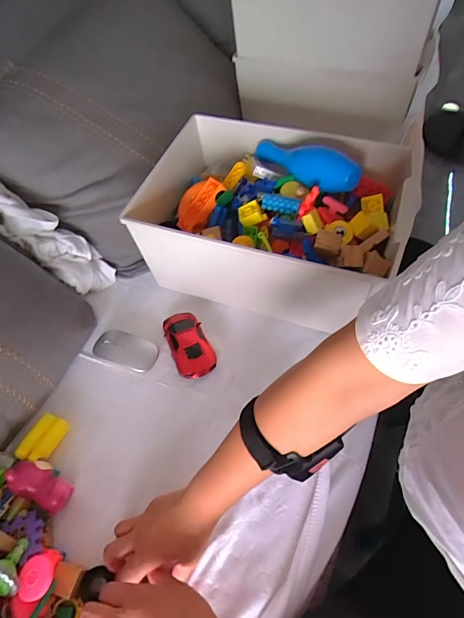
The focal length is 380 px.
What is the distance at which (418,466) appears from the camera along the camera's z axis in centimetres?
43.8

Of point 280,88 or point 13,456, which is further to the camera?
point 280,88

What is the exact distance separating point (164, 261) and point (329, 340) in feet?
1.203

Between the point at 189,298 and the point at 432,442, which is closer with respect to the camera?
the point at 432,442

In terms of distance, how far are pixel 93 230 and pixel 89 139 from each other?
159mm

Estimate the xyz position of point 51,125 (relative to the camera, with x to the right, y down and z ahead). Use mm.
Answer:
(-307, -314, 646)

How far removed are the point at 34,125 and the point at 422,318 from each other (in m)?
0.673

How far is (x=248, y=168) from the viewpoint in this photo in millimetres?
688

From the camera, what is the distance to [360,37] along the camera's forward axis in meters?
0.842

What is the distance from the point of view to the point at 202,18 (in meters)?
1.004

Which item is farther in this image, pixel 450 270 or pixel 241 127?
pixel 241 127

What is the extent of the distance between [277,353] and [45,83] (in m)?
0.608

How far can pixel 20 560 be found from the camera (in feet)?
1.400

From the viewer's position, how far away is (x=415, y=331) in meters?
0.266

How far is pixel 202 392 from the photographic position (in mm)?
582

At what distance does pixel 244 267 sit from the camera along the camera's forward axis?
553 mm

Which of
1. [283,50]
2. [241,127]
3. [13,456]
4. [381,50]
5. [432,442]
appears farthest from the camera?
[381,50]

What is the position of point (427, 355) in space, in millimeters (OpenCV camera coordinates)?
(137, 33, 267)

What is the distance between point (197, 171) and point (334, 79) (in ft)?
1.435

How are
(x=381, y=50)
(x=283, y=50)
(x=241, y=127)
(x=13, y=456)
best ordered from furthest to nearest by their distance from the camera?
(x=381, y=50) > (x=283, y=50) > (x=241, y=127) > (x=13, y=456)

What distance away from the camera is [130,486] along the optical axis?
1.713 ft

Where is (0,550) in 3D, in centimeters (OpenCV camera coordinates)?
(-25.8, 27.0, 42.3)

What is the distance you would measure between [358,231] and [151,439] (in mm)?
432
